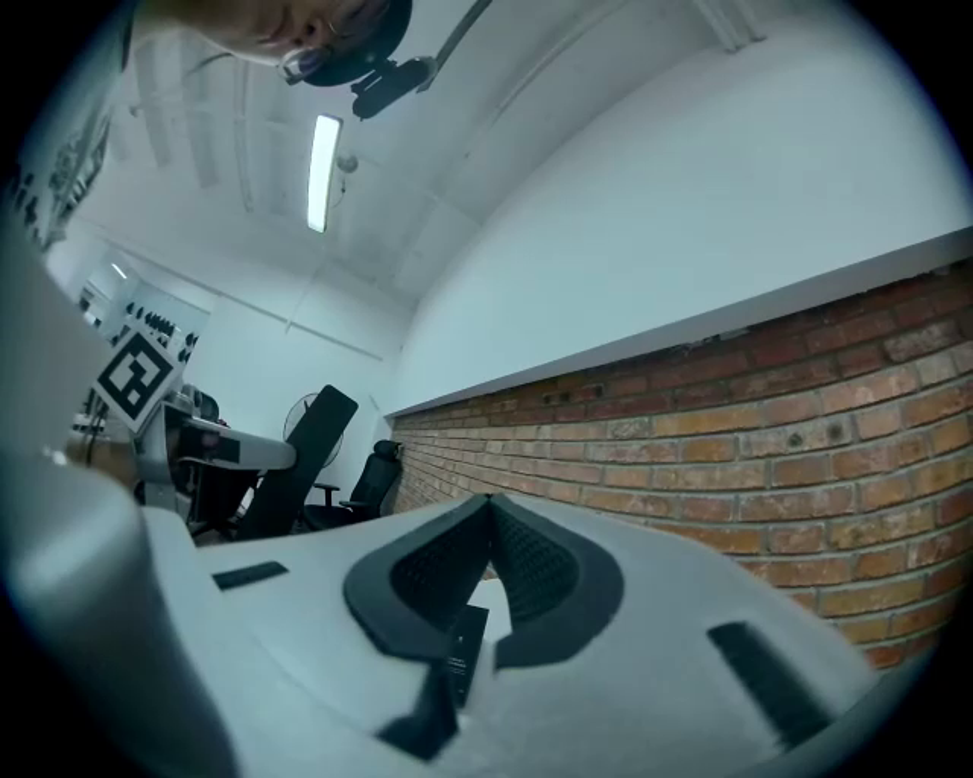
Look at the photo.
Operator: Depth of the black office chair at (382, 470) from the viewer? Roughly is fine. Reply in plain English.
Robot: I'd say 1.79 metres.
